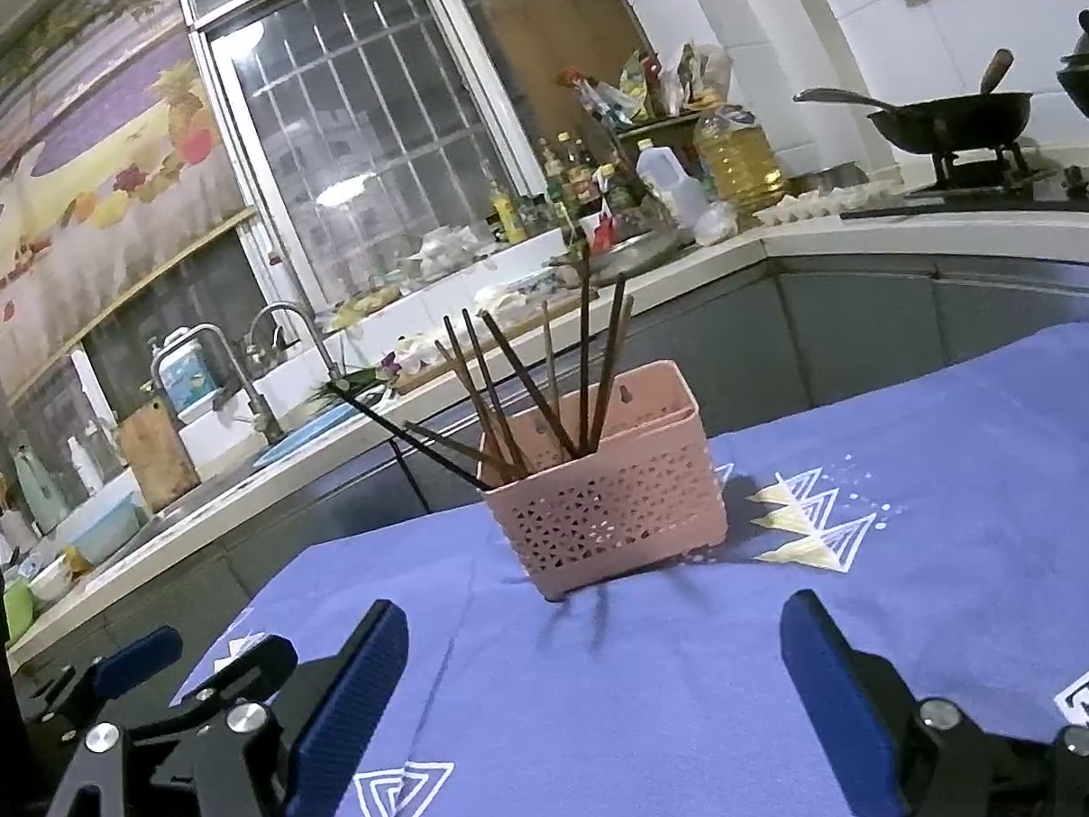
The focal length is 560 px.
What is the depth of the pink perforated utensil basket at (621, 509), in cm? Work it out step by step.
Actual span ~ 15.6 cm
Edge pixels: (495, 519), (707, 445)
Apparent span = sqrt((707 - 495)**2 + (519 - 445)**2) = 225 px
Depth = focal length * actual span / apparent span = 560 * 15.6 / 225 = 38.8 cm
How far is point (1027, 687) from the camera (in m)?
0.192
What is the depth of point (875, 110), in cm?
100.8
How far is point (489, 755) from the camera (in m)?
0.301
